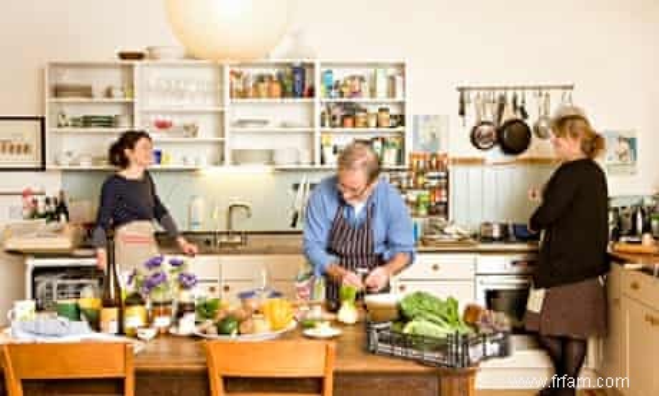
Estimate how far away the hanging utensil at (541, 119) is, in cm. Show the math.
Endpoints: (543, 91), (540, 139)
Real size: about 31.8 cm
Apparent size = sqrt((543 - 540)^2 + (139 - 91)^2) = 48 px
Focal length: about 830 px
Distance from the camera = focal length * real size / apparent size = 830 * 31.8 / 48 = 549.9 cm
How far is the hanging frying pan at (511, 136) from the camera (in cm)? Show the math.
Endpoints: (513, 118), (513, 155)
Real size: about 24.9 cm
Apparent size = 155 - 118 = 37 px
Distance from the camera = focal length * real size / apparent size = 830 * 24.9 / 37 = 558.6 cm
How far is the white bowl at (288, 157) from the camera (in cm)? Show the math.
Endpoints: (273, 156), (300, 156)
Real size: about 17.3 cm
Apparent size = 300 - 273 = 27 px
Distance from the camera = focal length * real size / apparent size = 830 * 17.3 / 27 = 531.8 cm
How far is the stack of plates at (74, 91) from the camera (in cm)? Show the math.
Endpoints: (51, 90), (92, 90)
Real size: about 26.7 cm
Apparent size = 92 - 51 = 41 px
Distance from the camera = focal length * real size / apparent size = 830 * 26.7 / 41 = 540.5 cm
